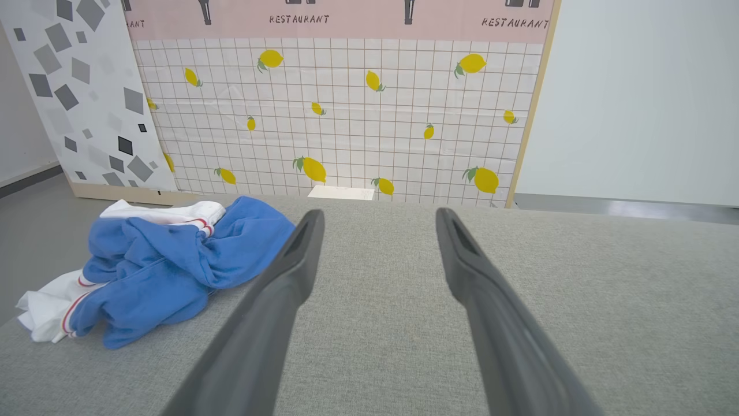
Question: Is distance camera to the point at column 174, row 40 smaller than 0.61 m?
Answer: Nope

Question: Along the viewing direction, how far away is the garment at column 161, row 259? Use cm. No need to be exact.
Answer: 25 cm

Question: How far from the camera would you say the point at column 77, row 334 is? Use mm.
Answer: 215 mm

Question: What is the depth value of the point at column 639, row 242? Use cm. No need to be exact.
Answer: 36 cm

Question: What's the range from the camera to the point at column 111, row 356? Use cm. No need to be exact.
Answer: 22 cm

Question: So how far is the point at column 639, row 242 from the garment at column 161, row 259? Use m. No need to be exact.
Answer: 0.57 m

